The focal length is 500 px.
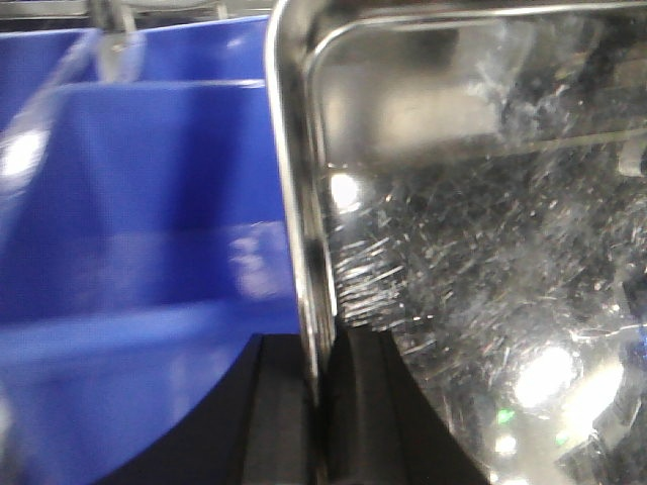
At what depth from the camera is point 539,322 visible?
187 mm

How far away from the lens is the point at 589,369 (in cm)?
18.8

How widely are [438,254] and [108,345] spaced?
146mm

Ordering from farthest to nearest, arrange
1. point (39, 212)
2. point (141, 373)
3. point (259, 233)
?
point (259, 233), point (39, 212), point (141, 373)

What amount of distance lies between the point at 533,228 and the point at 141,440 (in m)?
0.221

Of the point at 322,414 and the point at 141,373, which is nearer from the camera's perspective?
the point at 322,414

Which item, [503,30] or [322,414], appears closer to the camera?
[322,414]

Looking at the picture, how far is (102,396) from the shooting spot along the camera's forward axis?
23.9 cm

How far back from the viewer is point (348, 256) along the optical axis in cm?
17.4

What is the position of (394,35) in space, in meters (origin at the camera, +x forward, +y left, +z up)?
(0.177, -0.029, 0.065)

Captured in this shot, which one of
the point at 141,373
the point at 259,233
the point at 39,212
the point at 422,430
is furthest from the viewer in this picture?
the point at 259,233

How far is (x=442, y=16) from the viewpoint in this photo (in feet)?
0.585

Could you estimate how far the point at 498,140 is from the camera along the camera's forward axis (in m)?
0.195

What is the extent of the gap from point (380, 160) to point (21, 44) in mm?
708

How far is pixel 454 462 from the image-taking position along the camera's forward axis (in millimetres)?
70

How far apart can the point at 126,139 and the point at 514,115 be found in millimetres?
431

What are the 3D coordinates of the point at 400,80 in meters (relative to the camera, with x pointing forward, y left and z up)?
(0.180, -0.032, 0.051)

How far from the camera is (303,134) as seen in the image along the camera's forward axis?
17.4 cm

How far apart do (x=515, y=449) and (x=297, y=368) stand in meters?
0.114

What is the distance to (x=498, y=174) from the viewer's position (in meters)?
0.195

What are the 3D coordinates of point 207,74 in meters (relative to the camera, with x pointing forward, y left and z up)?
(0.792, 0.165, 0.232)

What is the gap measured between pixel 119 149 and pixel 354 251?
42.5 centimetres

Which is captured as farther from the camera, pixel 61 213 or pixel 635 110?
pixel 61 213
